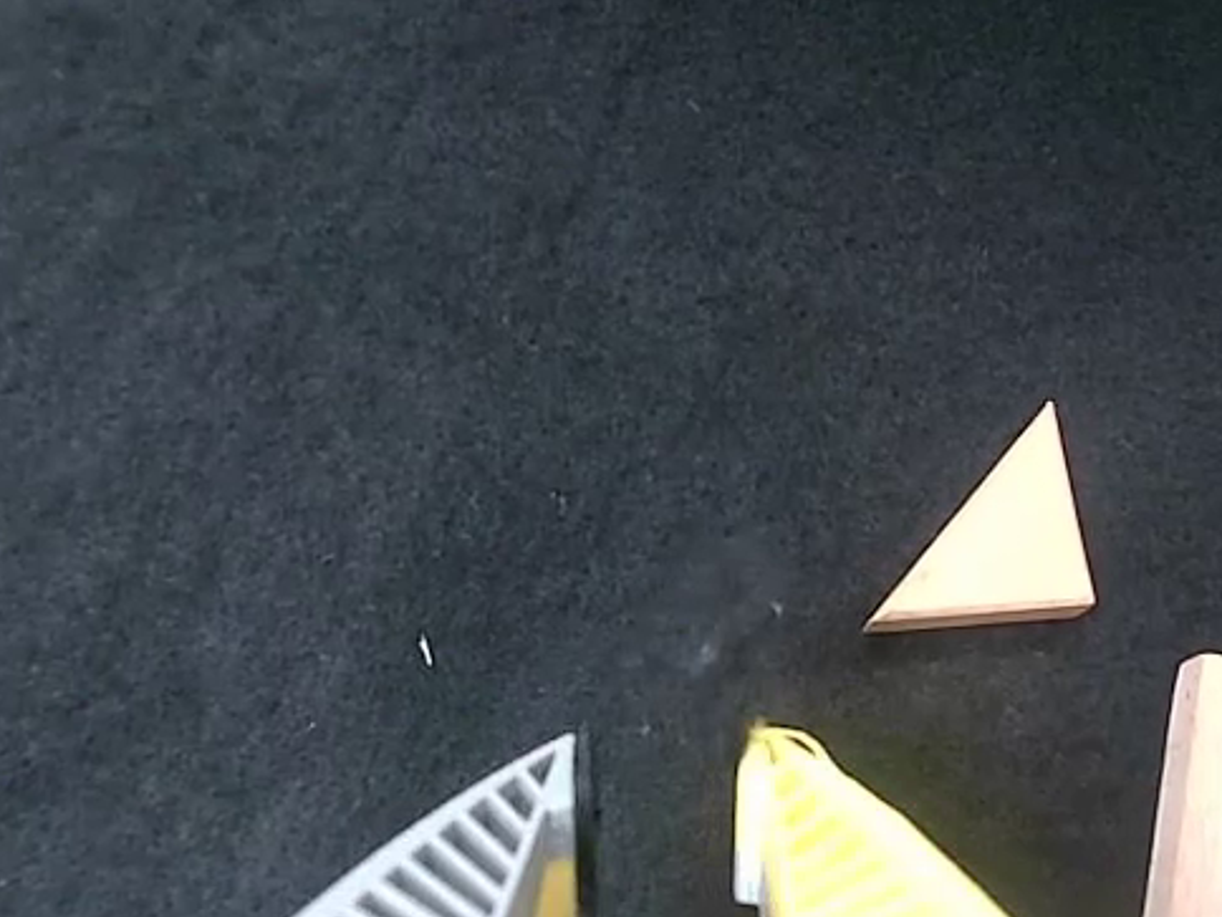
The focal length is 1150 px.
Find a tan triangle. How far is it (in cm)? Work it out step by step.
Location: (990, 557)
Edges: (955, 514), (1079, 615)
Size in the image = sqrt((1079 - 955)^2 + (615 - 514)^2) = 160 px
Real size ≈ 2.4 cm
Distance = focal length * real size / size in the image = 1150 * 2.4 / 160 = 17.2 cm
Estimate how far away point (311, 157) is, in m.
0.198
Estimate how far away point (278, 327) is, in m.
0.188
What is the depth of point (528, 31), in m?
0.208
